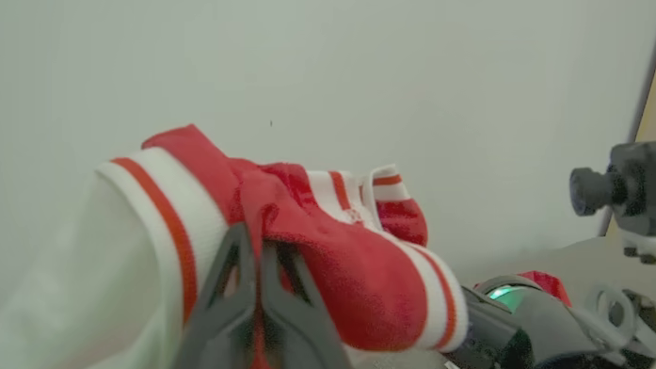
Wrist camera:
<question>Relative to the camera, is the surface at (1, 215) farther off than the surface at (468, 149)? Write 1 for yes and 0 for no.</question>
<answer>0</answer>
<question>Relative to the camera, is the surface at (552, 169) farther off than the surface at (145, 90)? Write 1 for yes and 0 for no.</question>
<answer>1</answer>
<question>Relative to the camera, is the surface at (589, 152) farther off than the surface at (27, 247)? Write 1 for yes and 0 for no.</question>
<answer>1</answer>
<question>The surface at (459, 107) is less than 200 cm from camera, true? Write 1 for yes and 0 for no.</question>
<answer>1</answer>
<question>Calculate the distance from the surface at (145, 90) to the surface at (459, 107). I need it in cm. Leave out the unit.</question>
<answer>64.4</answer>
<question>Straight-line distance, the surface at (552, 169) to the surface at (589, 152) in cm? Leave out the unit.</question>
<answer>22.2</answer>
